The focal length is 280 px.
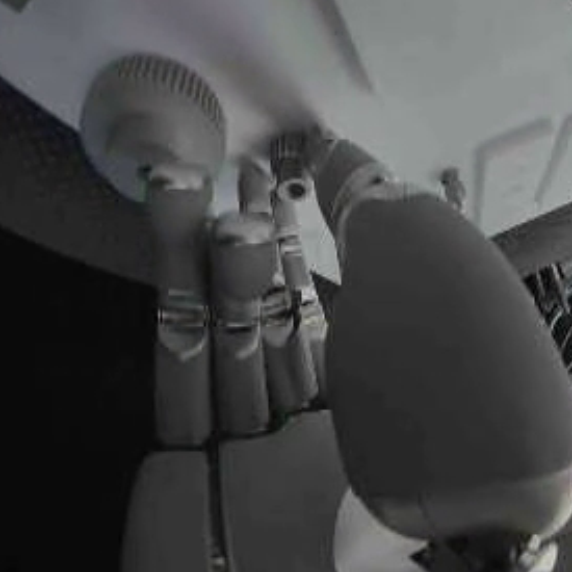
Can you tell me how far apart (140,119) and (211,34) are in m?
0.034

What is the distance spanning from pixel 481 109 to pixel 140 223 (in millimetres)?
211

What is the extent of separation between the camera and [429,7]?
0.059m

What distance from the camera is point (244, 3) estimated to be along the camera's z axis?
0.070 meters

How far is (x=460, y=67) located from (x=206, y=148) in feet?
0.327

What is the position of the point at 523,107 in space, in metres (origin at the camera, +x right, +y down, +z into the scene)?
(0.124, -0.076, 0.099)

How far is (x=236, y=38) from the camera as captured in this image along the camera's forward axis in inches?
3.16

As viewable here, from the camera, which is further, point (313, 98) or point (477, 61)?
point (313, 98)

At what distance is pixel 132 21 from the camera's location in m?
0.070

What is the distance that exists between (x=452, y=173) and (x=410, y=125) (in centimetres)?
5.3

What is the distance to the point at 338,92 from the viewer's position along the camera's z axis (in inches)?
4.00

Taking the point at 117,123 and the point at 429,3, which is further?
the point at 117,123

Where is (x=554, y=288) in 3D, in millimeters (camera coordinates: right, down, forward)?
(1074, 43, 791)

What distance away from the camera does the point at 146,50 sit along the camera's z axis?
8.0 cm

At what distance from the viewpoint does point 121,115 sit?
8.7 cm

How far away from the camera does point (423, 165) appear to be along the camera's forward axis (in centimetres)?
14.5

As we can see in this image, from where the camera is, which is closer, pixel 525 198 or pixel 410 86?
pixel 410 86

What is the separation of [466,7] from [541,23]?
3.5 centimetres

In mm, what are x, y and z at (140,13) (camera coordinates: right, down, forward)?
(-52, -65, 69)

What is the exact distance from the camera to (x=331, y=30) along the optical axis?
0.078 meters

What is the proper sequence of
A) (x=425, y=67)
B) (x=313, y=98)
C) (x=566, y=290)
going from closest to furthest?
(x=425, y=67) < (x=313, y=98) < (x=566, y=290)

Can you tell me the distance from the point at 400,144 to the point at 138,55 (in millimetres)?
124

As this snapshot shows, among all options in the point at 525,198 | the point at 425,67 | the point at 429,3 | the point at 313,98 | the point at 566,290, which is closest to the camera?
the point at 429,3
